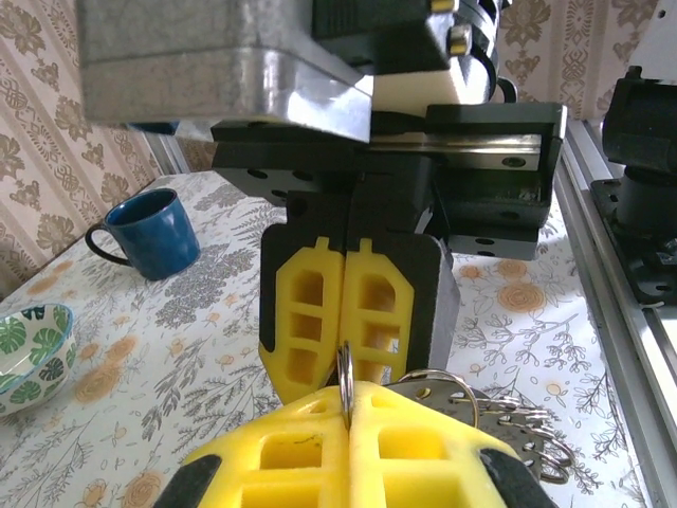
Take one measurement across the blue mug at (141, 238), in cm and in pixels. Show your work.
True span ≈ 11.0 cm
Endpoints: (123, 202), (161, 278)
Span in the image = sqrt((161 - 123)^2 + (278 - 202)^2) = 85 px
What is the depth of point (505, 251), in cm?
14.3
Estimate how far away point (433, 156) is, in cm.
11.3
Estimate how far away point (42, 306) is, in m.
0.415
